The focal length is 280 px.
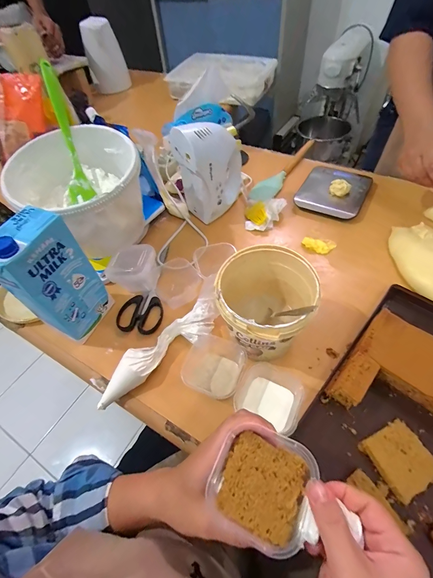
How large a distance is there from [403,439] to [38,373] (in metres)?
1.443

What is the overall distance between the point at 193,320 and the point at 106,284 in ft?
0.651

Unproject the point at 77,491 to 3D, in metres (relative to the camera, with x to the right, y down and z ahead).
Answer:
(-0.153, 0.223, 0.305)

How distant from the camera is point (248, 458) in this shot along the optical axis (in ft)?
0.776

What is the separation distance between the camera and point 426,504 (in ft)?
0.988

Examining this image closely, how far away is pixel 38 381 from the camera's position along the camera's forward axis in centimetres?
129.2

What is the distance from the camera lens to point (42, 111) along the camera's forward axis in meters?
0.507

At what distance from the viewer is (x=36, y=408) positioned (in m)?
1.305

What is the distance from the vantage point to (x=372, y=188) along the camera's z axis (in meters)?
0.633

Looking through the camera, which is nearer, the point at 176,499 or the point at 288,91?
the point at 176,499

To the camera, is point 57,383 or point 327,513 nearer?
point 327,513

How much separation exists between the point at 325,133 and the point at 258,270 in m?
1.595

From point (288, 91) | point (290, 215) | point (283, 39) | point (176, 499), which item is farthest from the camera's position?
point (288, 91)

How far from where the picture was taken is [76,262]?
1.289ft

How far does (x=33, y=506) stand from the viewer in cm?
29.7

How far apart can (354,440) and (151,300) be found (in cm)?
36.4

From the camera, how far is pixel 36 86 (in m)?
0.488

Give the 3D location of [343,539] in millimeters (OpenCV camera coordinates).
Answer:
(86, 170, 188)

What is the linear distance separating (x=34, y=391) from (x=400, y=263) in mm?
1515

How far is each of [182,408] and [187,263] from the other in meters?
0.245

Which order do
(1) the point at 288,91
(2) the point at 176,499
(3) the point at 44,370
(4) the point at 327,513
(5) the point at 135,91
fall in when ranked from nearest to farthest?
(4) the point at 327,513 → (2) the point at 176,499 → (5) the point at 135,91 → (3) the point at 44,370 → (1) the point at 288,91

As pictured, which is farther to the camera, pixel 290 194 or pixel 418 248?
pixel 290 194

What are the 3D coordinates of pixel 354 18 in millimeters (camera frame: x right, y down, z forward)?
(861, -1692, 1727)
